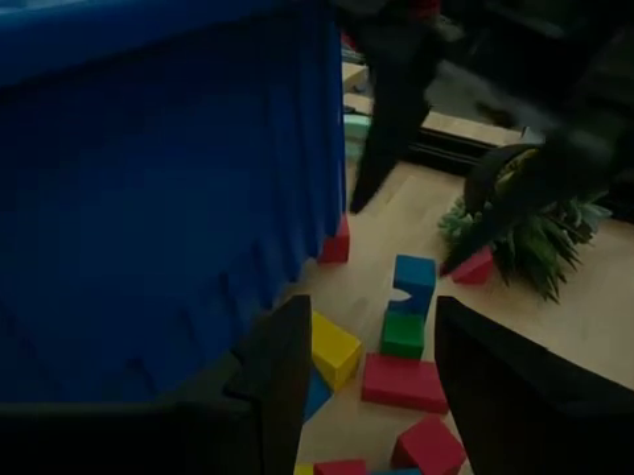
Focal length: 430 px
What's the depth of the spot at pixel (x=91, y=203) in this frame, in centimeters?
I'd say 15.1 centimeters.
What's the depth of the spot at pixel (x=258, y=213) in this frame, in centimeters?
I'd say 25.0 centimeters.
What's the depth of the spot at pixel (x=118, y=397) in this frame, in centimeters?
I'd say 19.7 centimeters.
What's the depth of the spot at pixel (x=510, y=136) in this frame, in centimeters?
I'd say 62.0 centimeters.
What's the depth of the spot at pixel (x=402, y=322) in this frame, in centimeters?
I'd say 30.8 centimeters.
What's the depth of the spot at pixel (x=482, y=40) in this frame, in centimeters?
I'd say 17.9 centimeters.
